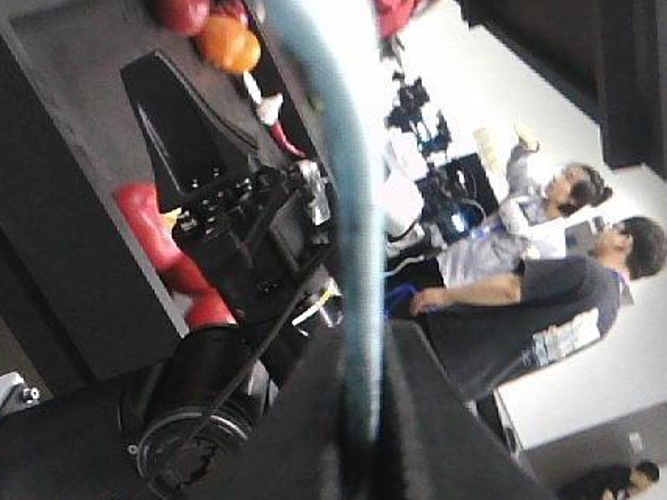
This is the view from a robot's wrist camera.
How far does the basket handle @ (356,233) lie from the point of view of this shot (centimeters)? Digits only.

8.3

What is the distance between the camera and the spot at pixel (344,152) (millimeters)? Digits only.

79

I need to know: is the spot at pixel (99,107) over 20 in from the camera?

yes

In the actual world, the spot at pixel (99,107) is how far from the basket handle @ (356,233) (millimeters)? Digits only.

988

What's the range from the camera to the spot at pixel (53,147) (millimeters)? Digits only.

766

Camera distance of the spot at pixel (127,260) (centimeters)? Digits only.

80.1

